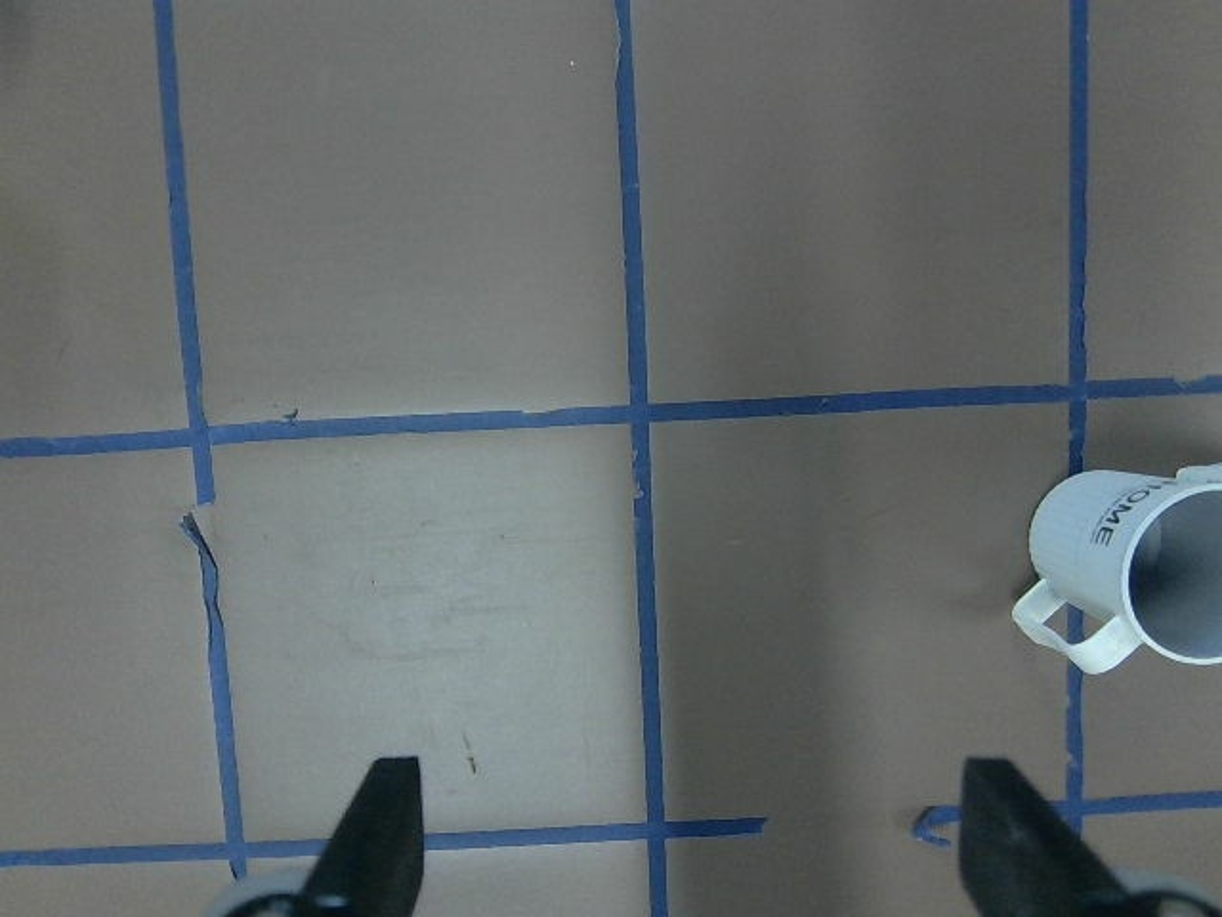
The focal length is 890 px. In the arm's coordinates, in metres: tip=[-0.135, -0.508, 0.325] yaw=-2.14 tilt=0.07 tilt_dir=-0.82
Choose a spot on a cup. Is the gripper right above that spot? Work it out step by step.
Cup: pixel (1127, 545)
Going straight down, the gripper lands at: (634, 538)
Error right in the picture ~ 0.219 m
Error up in the picture ~ 0.005 m
Picture right, in the arm's axes = (cos(yaw), sin(yaw)) = (cos(-2.14), sin(-2.14)) = (-0.539, -0.842)
Picture up, in the arm's axes = (-sin(yaw), cos(yaw)) = (0.842, -0.539)
Move = error right * picture right + error up * picture up = 0.219 * (-0.539, -0.842) + 0.005 * (0.842, -0.539) = (-0.114, -0.187) m
Target = tip + move = (-0.135, -0.508) + (-0.114, -0.187) = (-0.249, -0.695) m
Length of the move = sqrt((-0.114)**2 + (-0.187)**2) = 0.219 m
Lined up (within 0.02 m)? 0.219 >= 0.02, so no
